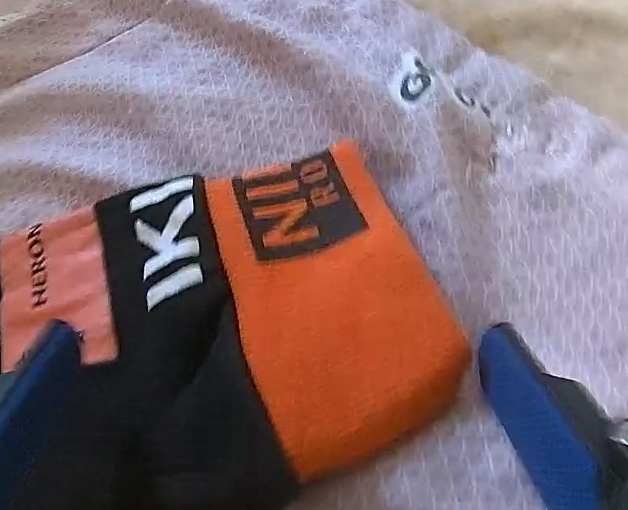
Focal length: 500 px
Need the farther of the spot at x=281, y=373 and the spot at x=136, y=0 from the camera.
The spot at x=136, y=0.
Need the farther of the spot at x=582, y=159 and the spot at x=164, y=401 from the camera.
The spot at x=582, y=159.
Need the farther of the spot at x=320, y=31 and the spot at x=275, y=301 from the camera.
The spot at x=320, y=31.
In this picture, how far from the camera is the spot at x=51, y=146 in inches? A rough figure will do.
6 inches.
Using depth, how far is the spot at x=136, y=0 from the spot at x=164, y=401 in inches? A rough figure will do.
6 inches.
